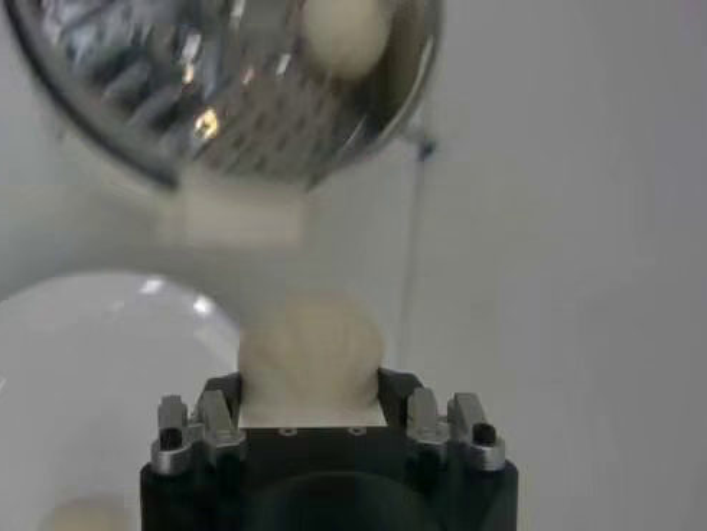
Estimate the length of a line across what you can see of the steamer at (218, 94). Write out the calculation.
Real size ≈ 24.8 cm
Endpoints: (48, 94), (420, 94)
Size in the image = 420 - 48 = 372 px
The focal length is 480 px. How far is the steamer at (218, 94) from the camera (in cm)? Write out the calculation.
Depth = focal length * real size / size in the image = 480 * 24.8 / 372 = 32.0 cm
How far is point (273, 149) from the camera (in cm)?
36.8
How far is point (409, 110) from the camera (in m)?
0.333
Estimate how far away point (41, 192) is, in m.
0.429
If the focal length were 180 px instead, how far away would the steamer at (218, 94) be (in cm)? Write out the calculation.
Depth = focal length * real size / size in the image = 180 * 24.8 / 372 = 12.0 cm
